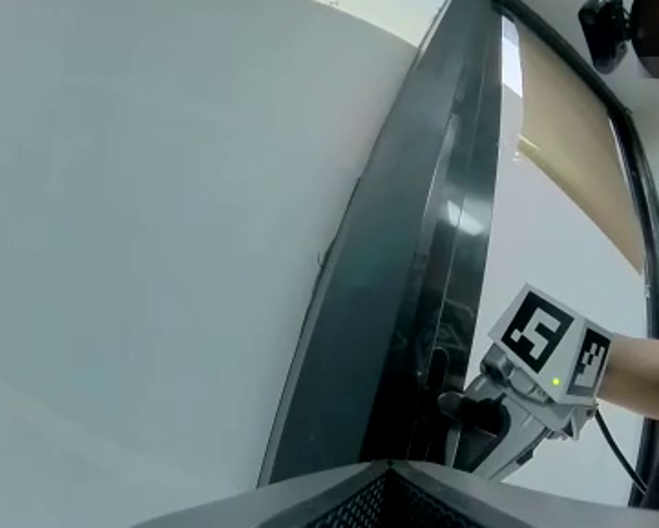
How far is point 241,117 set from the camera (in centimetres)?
30.8

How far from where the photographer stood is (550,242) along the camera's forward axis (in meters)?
0.385

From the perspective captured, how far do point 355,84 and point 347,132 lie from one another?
9.7 centimetres

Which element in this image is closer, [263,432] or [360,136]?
[263,432]

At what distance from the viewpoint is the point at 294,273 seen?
0.262m

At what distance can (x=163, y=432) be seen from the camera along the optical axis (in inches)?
7.51

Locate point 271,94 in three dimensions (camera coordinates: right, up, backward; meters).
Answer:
(-0.074, 0.206, -0.330)

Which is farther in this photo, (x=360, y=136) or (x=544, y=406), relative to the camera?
(x=360, y=136)

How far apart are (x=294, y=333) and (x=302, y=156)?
18.9cm

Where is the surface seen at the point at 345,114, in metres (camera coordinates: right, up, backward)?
(0.015, 0.190, -0.346)

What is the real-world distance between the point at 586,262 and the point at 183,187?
2.151ft

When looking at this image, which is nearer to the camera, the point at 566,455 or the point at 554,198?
the point at 566,455

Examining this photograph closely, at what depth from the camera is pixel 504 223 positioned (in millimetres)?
361

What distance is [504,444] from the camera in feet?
0.541

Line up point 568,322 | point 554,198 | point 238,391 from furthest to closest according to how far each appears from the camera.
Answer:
point 554,198 > point 238,391 > point 568,322

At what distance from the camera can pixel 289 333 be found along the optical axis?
0.241 metres

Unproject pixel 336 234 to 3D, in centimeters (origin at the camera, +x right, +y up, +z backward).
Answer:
(0.7, 3.0, -28.4)

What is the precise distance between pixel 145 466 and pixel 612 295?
0.818 metres

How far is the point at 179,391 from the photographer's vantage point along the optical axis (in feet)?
0.673

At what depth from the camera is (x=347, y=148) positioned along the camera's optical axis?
0.326m

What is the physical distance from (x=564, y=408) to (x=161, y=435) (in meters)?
0.336

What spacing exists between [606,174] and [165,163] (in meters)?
0.992

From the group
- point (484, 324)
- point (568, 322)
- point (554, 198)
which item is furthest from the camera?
point (554, 198)
